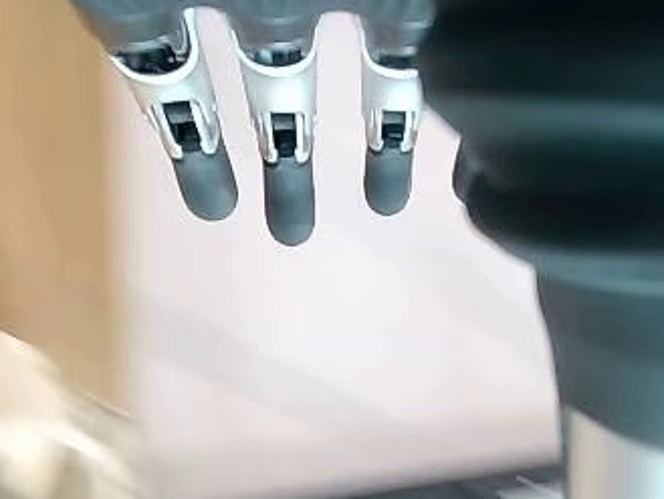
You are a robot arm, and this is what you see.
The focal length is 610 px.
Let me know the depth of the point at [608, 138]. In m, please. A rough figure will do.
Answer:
Depth: 0.05 metres.
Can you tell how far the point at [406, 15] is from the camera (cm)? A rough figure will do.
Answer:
Roughly 9 centimetres from the viewpoint.
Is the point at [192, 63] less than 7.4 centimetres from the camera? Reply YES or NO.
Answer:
NO
